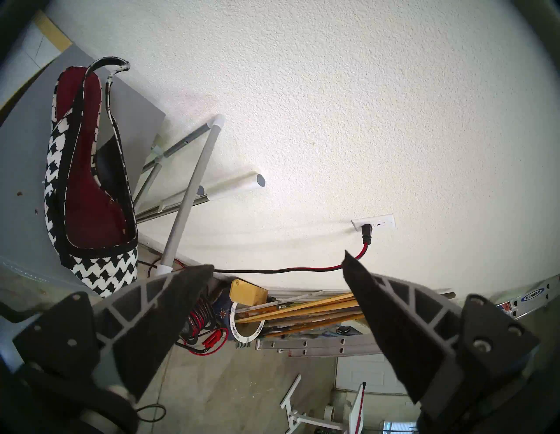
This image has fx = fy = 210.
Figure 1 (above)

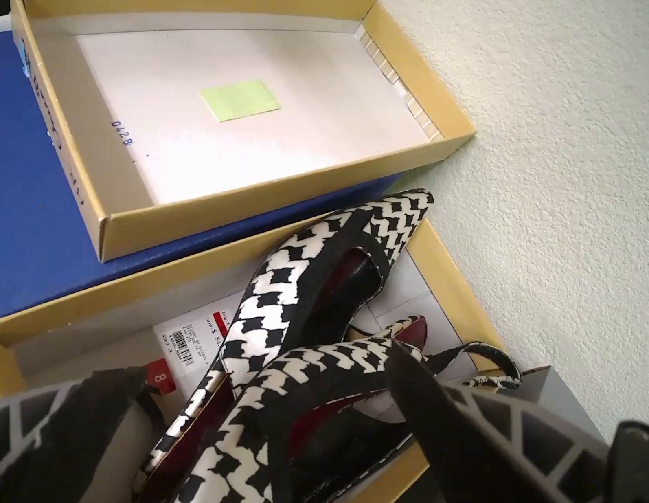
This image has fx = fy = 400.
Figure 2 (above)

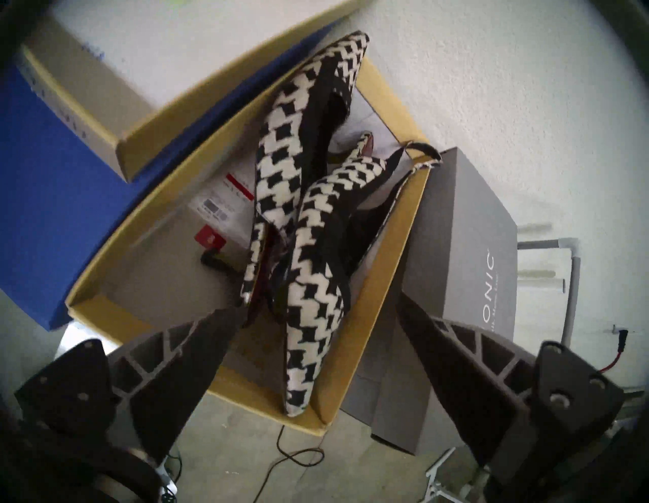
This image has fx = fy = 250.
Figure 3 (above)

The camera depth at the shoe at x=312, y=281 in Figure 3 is 13.2 centimeters.
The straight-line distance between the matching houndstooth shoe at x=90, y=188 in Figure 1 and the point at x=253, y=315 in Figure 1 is 143.8 centimeters.
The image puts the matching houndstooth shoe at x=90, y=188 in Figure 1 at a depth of 19.0 centimeters.
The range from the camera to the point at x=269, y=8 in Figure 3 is 13.9 centimeters.
